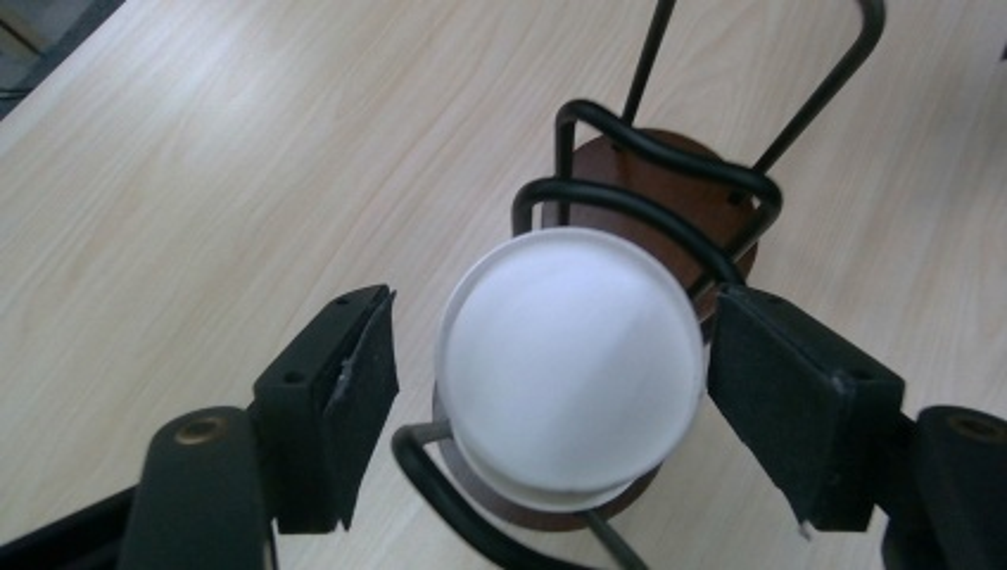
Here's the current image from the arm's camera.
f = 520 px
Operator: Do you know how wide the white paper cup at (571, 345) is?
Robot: approximately 2.0 inches
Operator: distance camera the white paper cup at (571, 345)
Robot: approximately 3.4 inches
